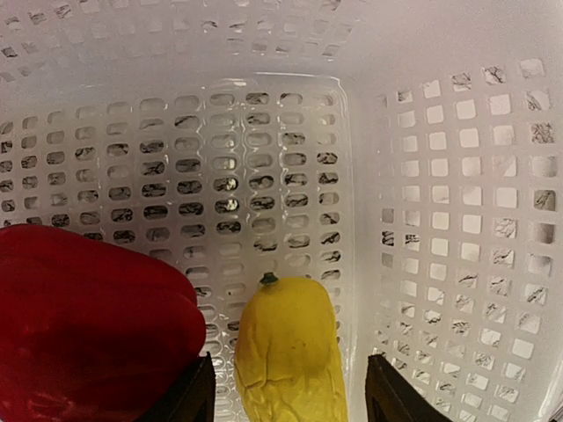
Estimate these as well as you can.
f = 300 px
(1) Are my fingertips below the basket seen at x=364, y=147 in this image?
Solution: yes
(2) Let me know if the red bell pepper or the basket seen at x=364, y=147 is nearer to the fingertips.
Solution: red bell pepper
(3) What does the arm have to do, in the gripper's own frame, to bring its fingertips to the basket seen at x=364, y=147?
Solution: right 0.035 m; up 0.061 m; forward 0.074 m
